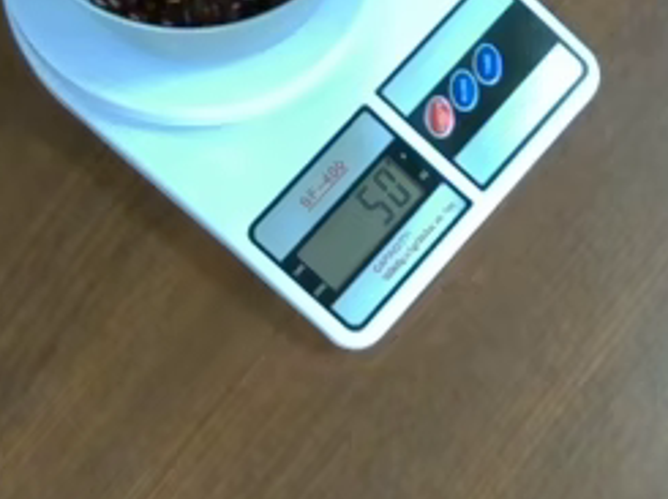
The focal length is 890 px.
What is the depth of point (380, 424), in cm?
33.8
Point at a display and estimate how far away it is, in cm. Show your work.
Location: (380, 203)
Edge pixels: (316, 273), (404, 175)
Size in pixels = √((404 - 316)² + (273 - 175)²) = 132 px
True size ≈ 5.0 cm
Distance from the camera = focal length · true size / size in pixels = 890 · 5.0 / 132 = 33.7 cm
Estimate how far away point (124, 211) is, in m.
0.346
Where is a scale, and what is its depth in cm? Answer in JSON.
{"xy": [342, 145], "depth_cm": 33.1}
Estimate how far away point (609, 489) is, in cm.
33.8
